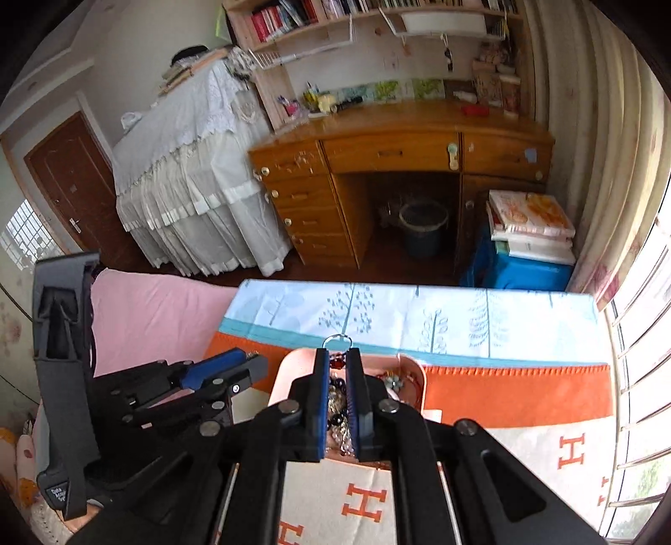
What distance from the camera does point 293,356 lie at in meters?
0.316

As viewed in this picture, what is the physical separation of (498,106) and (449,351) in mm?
1080

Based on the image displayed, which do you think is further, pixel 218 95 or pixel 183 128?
pixel 183 128

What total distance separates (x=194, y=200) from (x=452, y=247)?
1.333 m

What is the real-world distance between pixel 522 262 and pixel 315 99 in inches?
46.84

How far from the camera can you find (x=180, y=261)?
1572 mm

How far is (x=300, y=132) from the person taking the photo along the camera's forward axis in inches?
35.68

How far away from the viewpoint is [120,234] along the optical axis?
6.818 feet

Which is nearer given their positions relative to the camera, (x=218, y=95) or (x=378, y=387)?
(x=378, y=387)

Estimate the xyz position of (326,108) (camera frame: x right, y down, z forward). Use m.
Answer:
(-0.051, -0.873, 1.019)

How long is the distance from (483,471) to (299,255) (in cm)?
151.5

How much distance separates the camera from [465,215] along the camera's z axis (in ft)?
2.875

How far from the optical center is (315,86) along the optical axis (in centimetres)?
104.5

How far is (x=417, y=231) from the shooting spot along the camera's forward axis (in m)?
1.081

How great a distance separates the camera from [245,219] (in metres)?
1.169

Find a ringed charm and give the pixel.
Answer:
[336,344]

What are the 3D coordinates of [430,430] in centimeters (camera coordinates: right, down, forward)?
(3.1, 4.7, 7.1)
